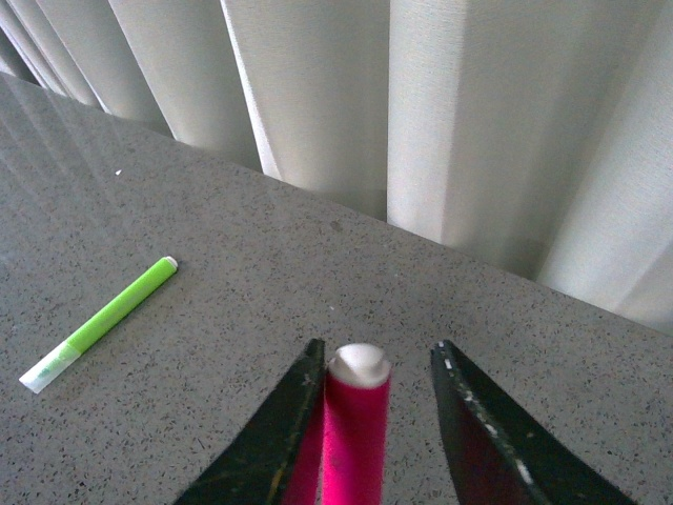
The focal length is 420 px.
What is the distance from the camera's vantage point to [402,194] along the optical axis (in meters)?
0.34

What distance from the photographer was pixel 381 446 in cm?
10.0

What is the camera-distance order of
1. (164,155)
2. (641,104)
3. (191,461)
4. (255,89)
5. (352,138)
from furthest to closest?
(164,155), (352,138), (255,89), (191,461), (641,104)

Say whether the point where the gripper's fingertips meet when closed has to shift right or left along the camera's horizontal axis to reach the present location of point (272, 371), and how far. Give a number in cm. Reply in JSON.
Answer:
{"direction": "left", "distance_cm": 5.2}

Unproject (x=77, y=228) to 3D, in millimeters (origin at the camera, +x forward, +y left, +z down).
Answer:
(399, 249, -28)

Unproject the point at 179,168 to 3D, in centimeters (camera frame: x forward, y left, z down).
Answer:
(44.7, 16.9, -9.5)

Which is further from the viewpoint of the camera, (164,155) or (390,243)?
(164,155)

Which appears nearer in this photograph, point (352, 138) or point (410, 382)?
point (410, 382)

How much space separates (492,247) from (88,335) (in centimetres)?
33.2

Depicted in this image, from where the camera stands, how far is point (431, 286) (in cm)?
32.5

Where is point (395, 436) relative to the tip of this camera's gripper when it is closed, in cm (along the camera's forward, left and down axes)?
(15.2, -2.8, 8.5)

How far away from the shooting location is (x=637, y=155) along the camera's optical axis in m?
0.22

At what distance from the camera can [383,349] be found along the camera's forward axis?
292 mm

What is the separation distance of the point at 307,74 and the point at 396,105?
0.09m

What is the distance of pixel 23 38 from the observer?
525mm

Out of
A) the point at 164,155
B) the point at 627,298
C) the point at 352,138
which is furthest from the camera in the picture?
the point at 164,155

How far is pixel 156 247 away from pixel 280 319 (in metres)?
0.14

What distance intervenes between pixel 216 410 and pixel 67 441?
0.10 meters

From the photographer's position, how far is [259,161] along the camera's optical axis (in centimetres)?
45.9

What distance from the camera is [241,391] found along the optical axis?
278 millimetres

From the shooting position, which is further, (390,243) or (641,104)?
(390,243)

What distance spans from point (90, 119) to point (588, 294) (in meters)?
0.58

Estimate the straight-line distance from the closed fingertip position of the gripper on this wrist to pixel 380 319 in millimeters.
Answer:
211

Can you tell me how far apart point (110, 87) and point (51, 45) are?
8.3 cm

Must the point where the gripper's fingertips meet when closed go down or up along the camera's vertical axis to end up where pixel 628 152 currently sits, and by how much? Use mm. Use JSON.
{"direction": "up", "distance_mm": 81}

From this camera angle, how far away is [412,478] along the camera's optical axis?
0.772 ft

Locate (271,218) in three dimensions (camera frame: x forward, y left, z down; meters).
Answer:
(0.389, 0.060, -0.036)
